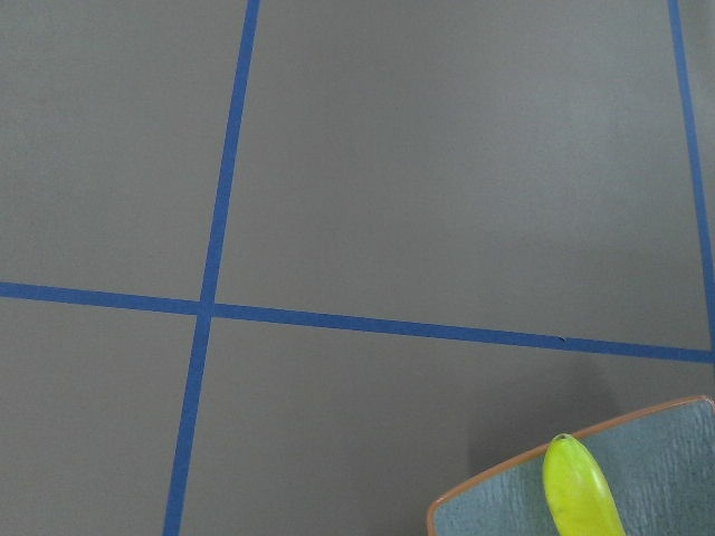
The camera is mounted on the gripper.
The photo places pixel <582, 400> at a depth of 392 millimetres.
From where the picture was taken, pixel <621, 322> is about 414 millimetres away.
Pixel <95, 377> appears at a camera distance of 346 millimetres.
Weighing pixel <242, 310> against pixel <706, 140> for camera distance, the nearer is pixel <242, 310>.
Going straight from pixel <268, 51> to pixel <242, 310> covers 219 millimetres.
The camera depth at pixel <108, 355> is 351 millimetres.
